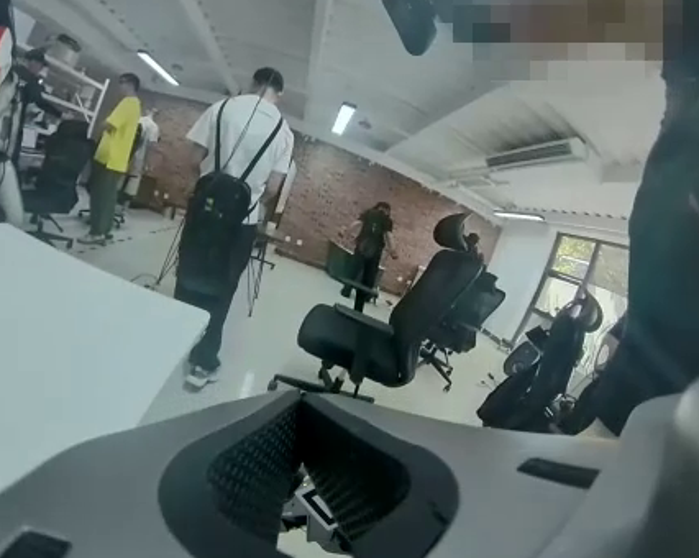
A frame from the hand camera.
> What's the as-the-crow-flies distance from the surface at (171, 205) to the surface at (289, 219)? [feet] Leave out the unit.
8.0
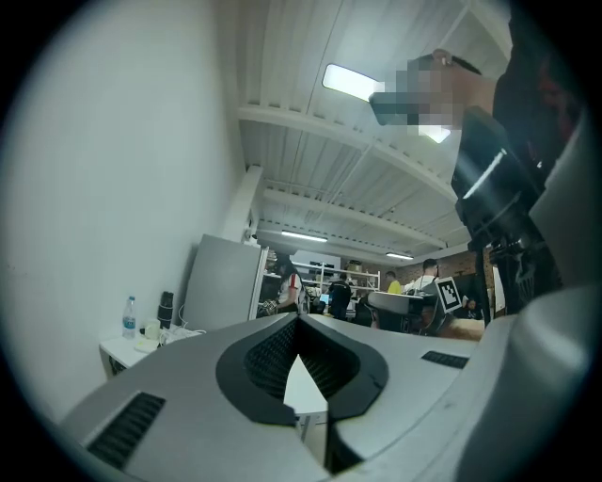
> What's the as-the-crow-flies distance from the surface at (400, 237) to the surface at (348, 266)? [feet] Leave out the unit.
5.8
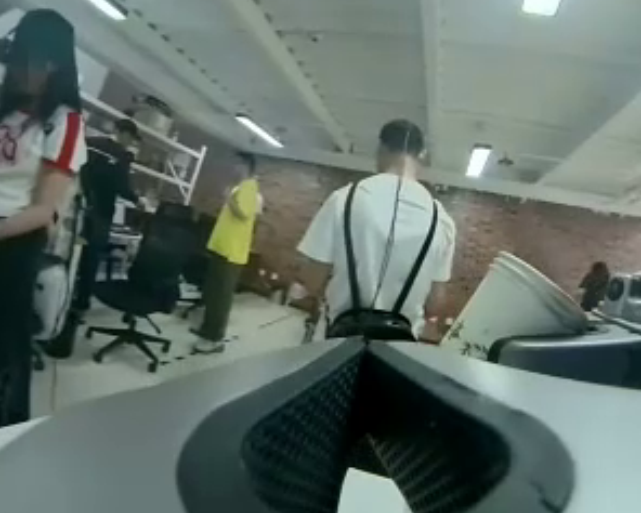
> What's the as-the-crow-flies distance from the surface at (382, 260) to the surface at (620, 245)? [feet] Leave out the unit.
17.0
